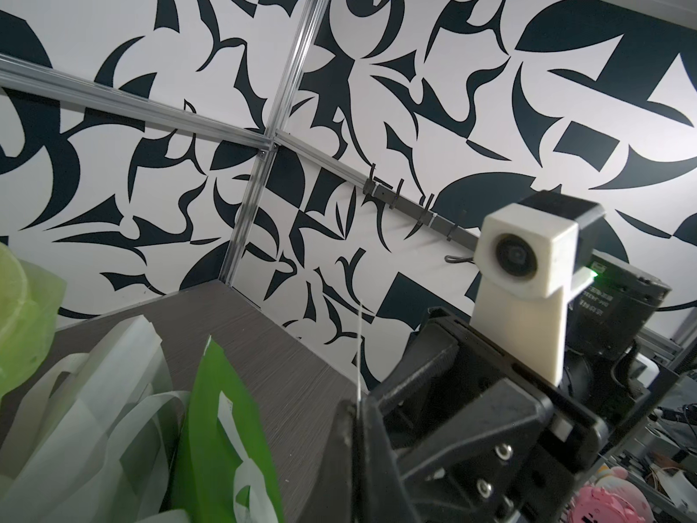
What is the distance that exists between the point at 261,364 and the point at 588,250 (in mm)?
692

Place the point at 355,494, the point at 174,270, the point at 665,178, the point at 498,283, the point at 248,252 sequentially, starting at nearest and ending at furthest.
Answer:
the point at 355,494 < the point at 498,283 < the point at 665,178 < the point at 174,270 < the point at 248,252

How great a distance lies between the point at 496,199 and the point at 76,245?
0.85 m

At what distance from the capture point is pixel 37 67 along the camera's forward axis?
1.227 feet

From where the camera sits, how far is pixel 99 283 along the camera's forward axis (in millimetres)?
612

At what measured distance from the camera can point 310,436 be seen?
601 mm

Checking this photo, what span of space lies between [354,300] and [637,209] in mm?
638

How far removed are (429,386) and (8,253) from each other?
367 mm

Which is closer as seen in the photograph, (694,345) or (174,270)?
(694,345)

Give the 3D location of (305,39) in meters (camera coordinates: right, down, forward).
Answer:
(-0.110, -0.535, 0.735)

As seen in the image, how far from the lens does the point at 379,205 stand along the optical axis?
0.75 metres

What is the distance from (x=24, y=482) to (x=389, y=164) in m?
0.71

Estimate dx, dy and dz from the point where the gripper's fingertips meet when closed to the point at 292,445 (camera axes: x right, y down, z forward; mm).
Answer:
(-107, 280, 472)

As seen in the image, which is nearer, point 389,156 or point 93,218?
point 93,218

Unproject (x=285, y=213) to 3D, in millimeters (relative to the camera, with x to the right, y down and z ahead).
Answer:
(-184, -135, 864)

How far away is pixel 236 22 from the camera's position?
1.899ft

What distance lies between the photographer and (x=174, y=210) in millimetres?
689

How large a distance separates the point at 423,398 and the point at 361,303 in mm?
652

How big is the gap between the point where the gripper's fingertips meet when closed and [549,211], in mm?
118

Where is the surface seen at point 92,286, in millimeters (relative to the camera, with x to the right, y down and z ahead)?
(-522, 46, 603)

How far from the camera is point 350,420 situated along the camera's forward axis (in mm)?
84

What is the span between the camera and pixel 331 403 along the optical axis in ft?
2.28

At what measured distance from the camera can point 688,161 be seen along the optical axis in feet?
1.71

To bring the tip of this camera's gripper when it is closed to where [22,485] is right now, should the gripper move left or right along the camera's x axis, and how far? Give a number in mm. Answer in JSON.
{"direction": "left", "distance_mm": 192}

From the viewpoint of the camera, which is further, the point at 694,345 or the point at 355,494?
the point at 694,345

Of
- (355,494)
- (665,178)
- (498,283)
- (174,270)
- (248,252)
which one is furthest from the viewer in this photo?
(248,252)

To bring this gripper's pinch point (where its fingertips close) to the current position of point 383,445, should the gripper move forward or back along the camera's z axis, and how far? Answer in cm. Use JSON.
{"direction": "back", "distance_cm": 2.6}
